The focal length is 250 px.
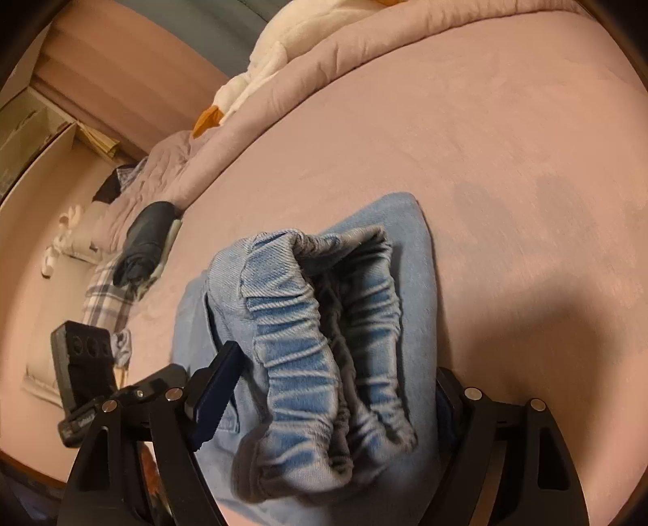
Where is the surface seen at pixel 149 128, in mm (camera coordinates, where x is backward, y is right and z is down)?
(-990, -1003, -852)

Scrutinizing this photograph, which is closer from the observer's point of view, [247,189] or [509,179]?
[509,179]

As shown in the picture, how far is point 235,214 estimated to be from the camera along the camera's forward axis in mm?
321

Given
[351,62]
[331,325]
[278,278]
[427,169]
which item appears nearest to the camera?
[278,278]

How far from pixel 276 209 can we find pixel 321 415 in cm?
21.1

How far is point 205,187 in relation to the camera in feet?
1.749

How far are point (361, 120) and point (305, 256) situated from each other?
0.205m

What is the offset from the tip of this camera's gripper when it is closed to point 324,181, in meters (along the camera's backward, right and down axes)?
(-0.083, -0.001, -0.121)

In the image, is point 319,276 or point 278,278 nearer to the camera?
point 278,278

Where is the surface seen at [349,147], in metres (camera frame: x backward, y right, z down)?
(-0.212, 0.023, -0.120)

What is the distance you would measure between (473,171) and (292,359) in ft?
0.456

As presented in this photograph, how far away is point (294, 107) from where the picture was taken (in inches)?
15.39

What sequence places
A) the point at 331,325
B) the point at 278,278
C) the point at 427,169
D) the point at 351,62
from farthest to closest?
1. the point at 351,62
2. the point at 427,169
3. the point at 331,325
4. the point at 278,278

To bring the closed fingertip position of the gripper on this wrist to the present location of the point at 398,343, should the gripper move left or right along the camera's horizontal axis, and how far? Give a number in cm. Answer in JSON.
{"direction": "right", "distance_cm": 3.0}

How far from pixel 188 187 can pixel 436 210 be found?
0.596 meters

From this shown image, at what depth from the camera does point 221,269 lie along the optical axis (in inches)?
3.83

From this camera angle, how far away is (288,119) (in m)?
0.381

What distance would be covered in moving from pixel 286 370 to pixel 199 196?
0.611m

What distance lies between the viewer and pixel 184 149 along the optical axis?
0.909 m

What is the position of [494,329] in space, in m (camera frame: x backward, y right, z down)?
(-0.085, 0.071, 0.022)

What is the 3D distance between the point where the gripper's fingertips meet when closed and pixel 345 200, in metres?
0.108

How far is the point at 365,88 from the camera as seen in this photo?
0.850ft

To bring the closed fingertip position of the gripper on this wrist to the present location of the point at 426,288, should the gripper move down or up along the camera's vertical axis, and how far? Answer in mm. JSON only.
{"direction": "up", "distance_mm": 31}

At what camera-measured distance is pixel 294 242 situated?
0.292ft

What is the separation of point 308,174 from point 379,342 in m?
0.191

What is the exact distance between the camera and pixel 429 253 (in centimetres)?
11.5

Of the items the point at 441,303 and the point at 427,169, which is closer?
the point at 441,303
